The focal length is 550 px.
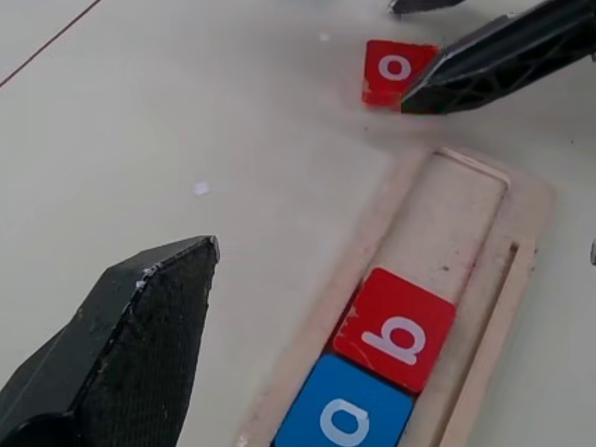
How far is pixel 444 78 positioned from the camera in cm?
19.6

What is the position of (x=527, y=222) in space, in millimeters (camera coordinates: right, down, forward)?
(83, 0, 192)

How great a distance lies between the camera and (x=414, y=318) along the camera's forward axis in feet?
0.56

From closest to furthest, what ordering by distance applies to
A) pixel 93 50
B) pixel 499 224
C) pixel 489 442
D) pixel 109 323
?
pixel 109 323, pixel 489 442, pixel 499 224, pixel 93 50

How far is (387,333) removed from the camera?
16.9 centimetres

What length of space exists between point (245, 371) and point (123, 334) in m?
0.11

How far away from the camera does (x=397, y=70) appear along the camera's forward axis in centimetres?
21.7

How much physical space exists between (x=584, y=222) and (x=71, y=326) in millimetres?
182

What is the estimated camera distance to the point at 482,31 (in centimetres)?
19.1

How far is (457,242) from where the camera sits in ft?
0.62

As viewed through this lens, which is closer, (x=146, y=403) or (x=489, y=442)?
(x=146, y=403)

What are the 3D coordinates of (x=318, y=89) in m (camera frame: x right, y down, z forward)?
(0.008, -0.054, 0.222)

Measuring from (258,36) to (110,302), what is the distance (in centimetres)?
18.4

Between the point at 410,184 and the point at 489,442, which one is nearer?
the point at 489,442

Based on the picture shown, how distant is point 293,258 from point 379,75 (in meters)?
0.08

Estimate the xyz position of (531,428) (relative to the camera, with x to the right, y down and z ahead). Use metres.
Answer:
(0.071, 0.063, 0.161)

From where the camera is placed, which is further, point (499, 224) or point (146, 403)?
point (499, 224)

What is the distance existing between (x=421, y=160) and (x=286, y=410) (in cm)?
10.2

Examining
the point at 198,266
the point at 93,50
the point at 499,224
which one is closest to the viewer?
the point at 198,266

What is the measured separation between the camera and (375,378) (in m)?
0.16

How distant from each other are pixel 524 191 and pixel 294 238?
8.7 cm

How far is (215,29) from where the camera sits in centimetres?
23.6

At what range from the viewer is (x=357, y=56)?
23.2 centimetres
